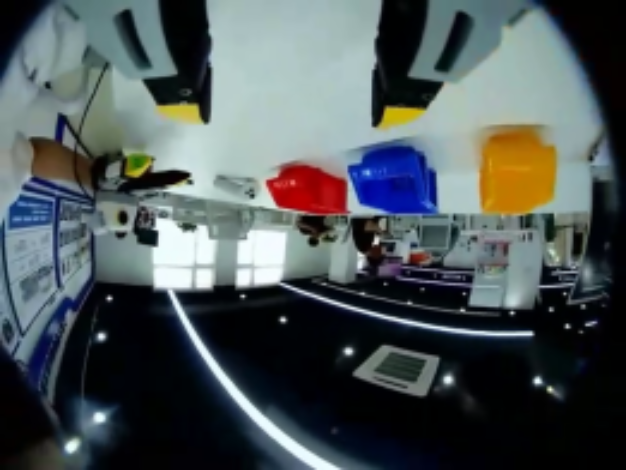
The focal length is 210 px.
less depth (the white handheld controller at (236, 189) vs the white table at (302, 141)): white table
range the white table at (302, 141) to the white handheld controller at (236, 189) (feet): 1
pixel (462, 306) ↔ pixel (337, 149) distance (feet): 19
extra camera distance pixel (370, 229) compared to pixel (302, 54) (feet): 7
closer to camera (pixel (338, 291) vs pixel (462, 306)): pixel (462, 306)
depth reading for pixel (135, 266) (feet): 11
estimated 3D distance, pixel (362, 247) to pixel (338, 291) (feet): 12
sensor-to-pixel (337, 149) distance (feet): 1
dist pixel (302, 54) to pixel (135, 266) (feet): 17
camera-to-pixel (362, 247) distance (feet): 8
